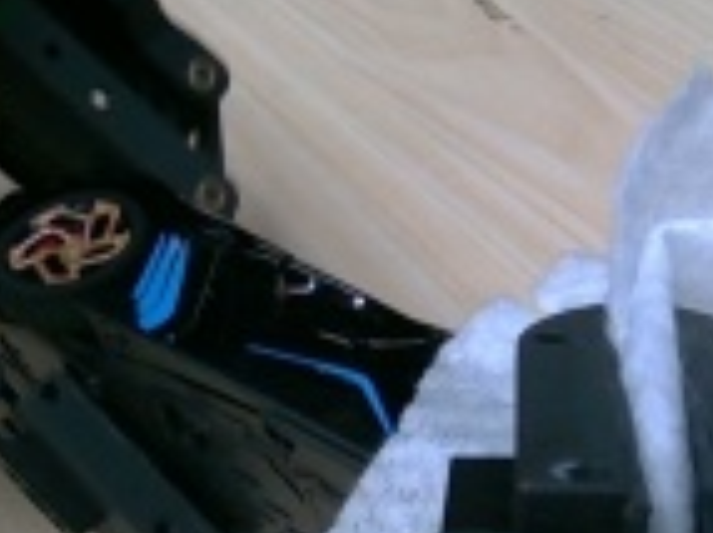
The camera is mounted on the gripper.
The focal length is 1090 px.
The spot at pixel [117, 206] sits 182 mm from the camera.
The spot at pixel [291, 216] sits 262 mm from the camera.
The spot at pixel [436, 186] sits 262 mm from the camera.
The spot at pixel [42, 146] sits 201 mm from the camera.
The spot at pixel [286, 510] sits 162 mm from the camera.
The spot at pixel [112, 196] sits 185 mm from the camera.
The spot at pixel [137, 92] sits 198 mm from the camera.
